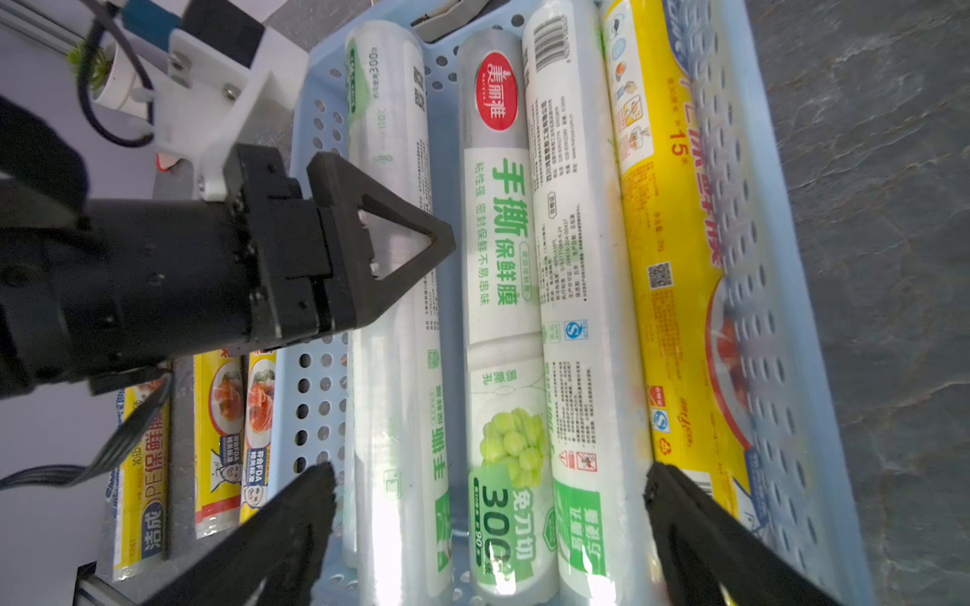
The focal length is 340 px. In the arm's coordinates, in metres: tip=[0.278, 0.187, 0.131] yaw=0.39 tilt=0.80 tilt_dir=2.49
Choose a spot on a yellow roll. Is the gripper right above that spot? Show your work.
Yellow roll: at (682, 263)
Going straight down, the gripper lands at: (560, 442)
Offset right in the image ≈ 0.057 m
Offset up in the image ≈ 0.075 m
Image right, in the arm's axes = (cos(yaw), sin(yaw)) = (cos(0.39), sin(0.39)) = (0.925, 0.380)
Image up, in the arm's axes = (-sin(yaw), cos(yaw)) = (-0.380, 0.925)
Move = offset right × image right + offset up × image up = 0.057 × (0.925, 0.380) + 0.075 × (-0.380, 0.925) = (0.024, 0.091) m
New position = tip + move = (0.278, 0.187) + (0.024, 0.091) = (0.302, 0.278) m
Length of the move = √(0.024² + 0.091²) = 0.094 m
Lined up (within 0.02 m)? 0.094 ≥ 0.02, so no
